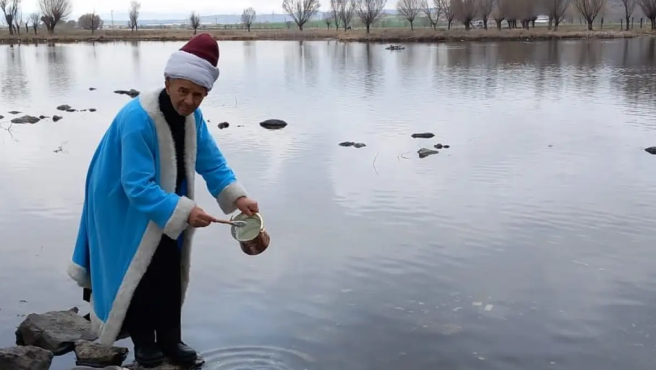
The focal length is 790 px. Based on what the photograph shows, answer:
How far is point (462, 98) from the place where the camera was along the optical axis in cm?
2491

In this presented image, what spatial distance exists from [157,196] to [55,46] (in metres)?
76.9

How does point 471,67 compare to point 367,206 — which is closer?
point 367,206

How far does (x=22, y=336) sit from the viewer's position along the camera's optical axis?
20.6 ft

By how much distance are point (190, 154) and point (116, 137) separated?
476 mm

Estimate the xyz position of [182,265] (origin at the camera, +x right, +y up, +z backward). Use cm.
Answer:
(-96, -53, -520)

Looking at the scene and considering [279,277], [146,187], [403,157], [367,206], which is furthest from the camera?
[403,157]

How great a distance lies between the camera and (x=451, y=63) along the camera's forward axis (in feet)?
141

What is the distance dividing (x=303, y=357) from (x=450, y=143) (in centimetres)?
1073

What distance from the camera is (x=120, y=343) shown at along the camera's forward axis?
6.17m

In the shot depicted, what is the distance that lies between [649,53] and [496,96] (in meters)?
27.0

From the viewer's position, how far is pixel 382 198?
1117 centimetres

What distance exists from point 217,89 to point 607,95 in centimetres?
1349

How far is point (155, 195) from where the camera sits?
4.58m

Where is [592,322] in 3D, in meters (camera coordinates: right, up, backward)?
(2.20, -1.15, -6.65)

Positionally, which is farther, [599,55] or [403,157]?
[599,55]

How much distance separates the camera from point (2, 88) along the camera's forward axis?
2995cm

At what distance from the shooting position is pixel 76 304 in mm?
7170

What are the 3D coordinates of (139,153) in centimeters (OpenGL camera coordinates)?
(-110, 18, -460)

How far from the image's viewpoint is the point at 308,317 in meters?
6.77

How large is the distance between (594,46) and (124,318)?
6145 cm

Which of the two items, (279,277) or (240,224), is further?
(279,277)

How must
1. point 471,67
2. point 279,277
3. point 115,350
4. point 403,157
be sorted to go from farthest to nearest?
point 471,67
point 403,157
point 279,277
point 115,350
